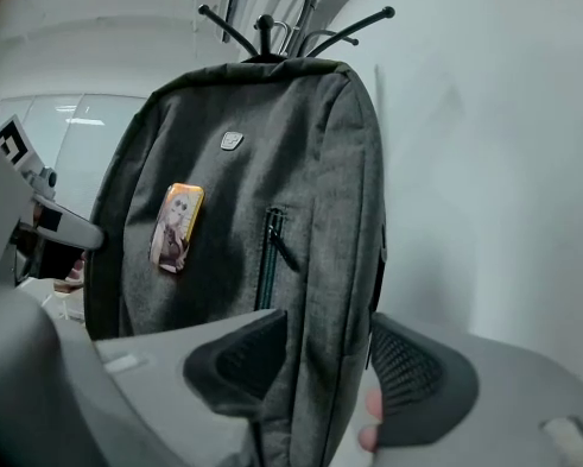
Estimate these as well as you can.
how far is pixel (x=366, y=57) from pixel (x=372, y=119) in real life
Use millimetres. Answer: 633 millimetres
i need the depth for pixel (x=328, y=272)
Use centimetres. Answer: 11.0 centimetres
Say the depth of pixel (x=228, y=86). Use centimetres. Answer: 17.4 centimetres
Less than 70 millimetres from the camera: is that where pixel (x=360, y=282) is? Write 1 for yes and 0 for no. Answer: 0
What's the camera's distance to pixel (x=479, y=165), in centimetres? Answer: 15.3 centimetres
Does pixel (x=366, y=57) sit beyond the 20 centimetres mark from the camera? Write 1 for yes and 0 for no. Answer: 1
